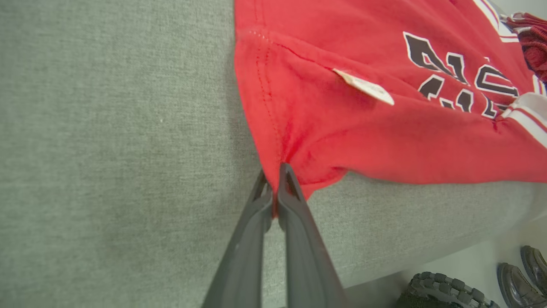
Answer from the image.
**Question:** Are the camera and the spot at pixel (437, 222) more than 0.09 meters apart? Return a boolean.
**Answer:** True

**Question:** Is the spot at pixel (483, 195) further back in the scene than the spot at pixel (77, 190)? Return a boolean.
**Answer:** True

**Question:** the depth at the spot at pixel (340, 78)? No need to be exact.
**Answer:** 0.13 meters, roughly.

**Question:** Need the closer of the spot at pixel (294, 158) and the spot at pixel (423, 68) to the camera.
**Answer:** It's the spot at pixel (294, 158).

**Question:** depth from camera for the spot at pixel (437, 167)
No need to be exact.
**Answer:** That's 0.16 meters.

